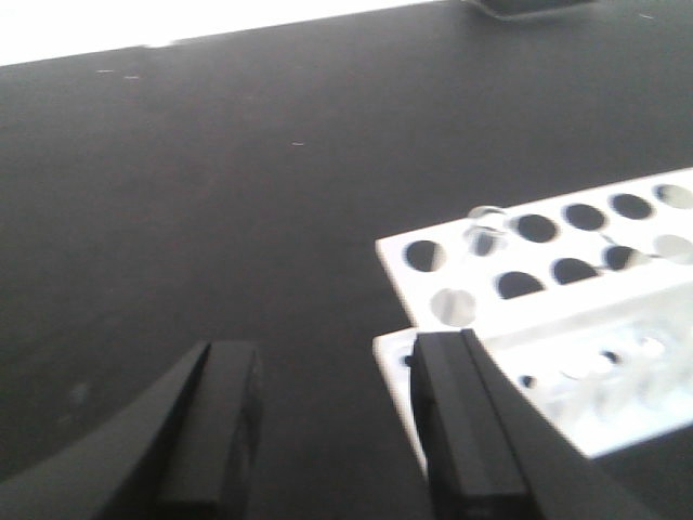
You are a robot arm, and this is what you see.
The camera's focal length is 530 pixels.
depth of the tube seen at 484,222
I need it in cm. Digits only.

27.6

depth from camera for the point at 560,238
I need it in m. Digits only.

0.266

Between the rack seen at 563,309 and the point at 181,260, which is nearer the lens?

rack seen at 563,309

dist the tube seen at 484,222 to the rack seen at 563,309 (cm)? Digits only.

6.1

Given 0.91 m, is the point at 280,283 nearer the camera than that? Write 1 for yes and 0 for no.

1

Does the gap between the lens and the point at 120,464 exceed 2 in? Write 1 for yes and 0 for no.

1

